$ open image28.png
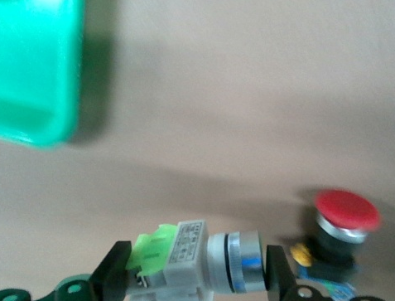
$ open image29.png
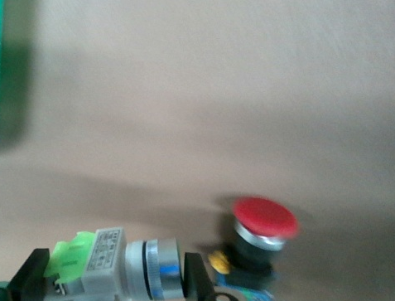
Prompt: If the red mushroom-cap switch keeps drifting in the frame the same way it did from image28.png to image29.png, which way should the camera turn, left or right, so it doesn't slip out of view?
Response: Left

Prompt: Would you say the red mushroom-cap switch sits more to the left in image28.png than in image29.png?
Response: No

